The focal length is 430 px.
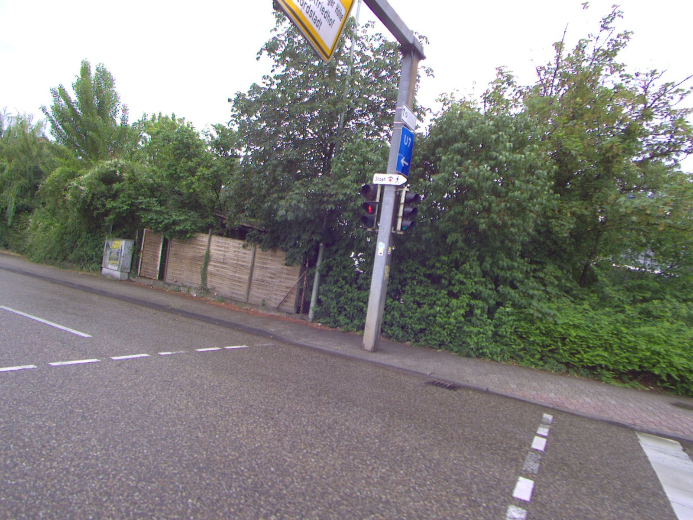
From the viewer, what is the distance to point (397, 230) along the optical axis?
31.1 feet

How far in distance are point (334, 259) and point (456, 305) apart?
3518 mm

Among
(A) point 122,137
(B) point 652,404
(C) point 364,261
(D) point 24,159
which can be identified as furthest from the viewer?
(D) point 24,159

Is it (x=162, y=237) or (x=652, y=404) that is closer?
(x=652, y=404)

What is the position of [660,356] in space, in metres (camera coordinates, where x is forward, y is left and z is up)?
(8.39, -6.30, -1.87)

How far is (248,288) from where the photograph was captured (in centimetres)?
1290

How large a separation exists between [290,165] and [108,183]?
7629 millimetres

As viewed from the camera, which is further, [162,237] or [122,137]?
[122,137]

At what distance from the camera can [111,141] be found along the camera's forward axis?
17.7 m

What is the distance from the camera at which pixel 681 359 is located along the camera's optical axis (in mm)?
8097

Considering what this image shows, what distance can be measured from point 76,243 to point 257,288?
9297mm

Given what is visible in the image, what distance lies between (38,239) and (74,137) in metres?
5.04

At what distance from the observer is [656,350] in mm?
8306

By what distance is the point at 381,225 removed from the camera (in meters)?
11.5

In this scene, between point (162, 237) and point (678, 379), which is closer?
point (678, 379)

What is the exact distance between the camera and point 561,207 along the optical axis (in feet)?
37.4

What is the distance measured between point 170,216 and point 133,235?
105 inches

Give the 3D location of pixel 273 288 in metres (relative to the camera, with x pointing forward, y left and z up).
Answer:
(12.45, 2.11, -0.81)

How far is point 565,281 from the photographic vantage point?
1043 centimetres

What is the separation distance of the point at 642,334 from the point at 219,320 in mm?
9179

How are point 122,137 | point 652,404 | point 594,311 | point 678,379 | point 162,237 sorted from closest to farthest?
point 652,404, point 678,379, point 594,311, point 162,237, point 122,137

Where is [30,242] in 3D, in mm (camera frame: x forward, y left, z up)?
(20065, 14536, 757)

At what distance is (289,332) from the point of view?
972 centimetres
